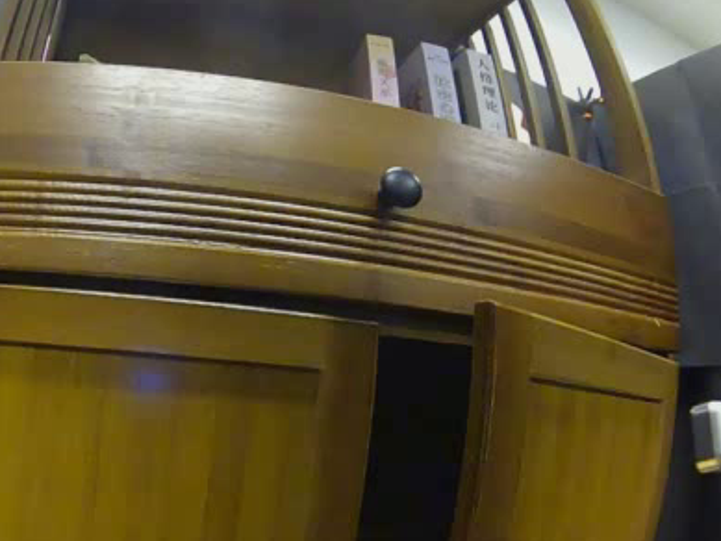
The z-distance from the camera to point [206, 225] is 30 cm.
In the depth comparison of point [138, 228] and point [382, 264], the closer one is point [138, 228].
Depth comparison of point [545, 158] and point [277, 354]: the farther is point [545, 158].
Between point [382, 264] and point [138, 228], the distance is 13 cm.
